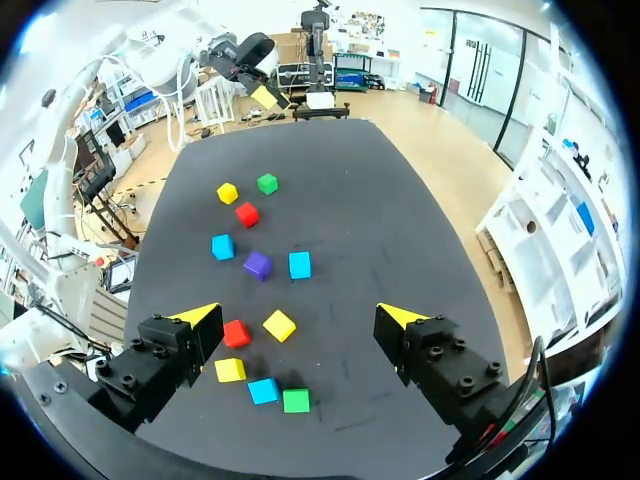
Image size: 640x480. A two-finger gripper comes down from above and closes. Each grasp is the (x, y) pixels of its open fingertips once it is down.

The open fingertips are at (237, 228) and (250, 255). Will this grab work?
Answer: No

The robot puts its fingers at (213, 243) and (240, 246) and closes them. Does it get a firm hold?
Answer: Yes

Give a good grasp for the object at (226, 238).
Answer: [[212, 256], [239, 250]]

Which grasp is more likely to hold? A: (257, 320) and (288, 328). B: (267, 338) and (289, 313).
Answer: B

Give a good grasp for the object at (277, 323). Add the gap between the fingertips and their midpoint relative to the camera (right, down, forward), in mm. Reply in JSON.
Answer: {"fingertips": [[268, 315], [295, 341]], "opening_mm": 54, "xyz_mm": [-35, 133, 273]}

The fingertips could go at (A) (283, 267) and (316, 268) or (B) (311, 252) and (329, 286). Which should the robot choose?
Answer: A

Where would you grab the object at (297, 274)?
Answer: [[284, 270], [316, 266]]

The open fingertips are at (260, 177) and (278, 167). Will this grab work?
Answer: No

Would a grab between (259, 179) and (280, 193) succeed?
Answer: Yes

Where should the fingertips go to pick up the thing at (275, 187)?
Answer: [[253, 191], [282, 183]]

